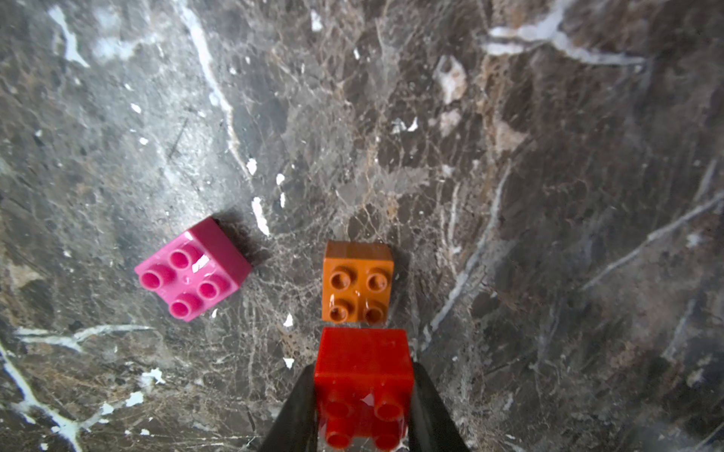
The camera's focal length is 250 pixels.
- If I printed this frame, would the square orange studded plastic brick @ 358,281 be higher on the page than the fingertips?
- Yes.
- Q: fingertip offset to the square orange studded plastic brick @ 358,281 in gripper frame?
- Travel 0.0 in to the left, 0.7 in up and 1.2 in forward.
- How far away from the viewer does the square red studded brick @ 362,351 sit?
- Around 3.4 in.
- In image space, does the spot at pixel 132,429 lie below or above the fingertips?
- The spot at pixel 132,429 appears below the fingertips in the image.
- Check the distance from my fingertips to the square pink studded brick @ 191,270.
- Roughly 3.3 in.
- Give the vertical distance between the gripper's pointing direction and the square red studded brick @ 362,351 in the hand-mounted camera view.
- Go 0.6 in up.
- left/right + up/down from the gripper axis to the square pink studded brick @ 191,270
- Aligning the claw with the square pink studded brick @ 191,270 in the gripper frame takes 2.9 in to the left and 1.0 in up.
